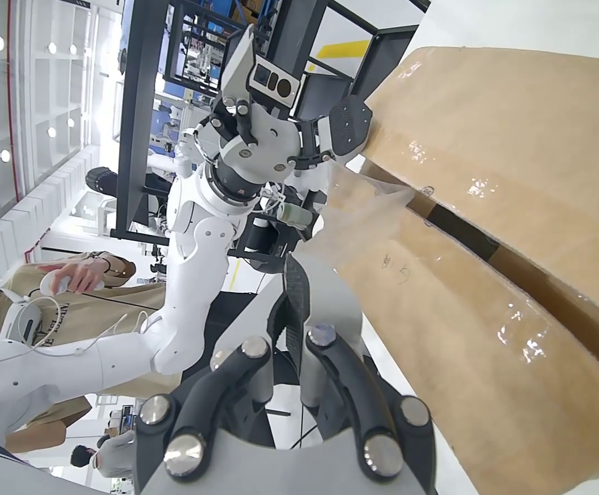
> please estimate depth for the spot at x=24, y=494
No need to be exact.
About 22cm from the camera.
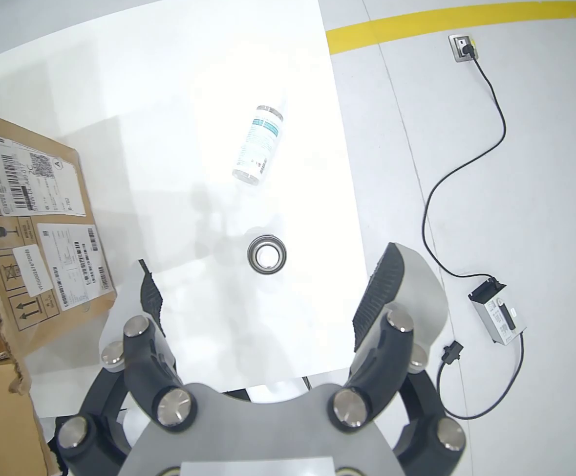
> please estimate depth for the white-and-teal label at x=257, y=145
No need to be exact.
About 30cm from the camera.
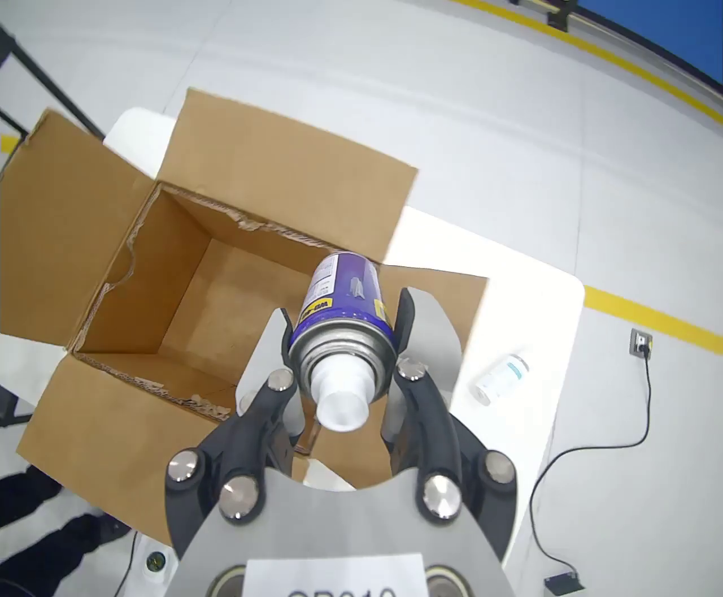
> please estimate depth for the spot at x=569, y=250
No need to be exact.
About 122cm from the camera.
